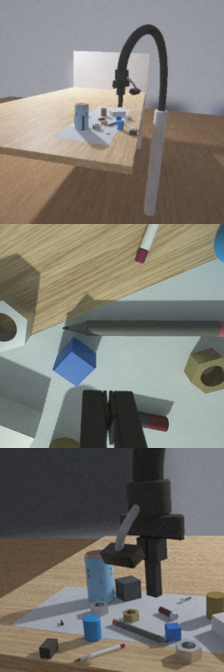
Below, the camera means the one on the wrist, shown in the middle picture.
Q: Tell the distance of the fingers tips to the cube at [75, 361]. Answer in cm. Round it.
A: 7 centimetres.
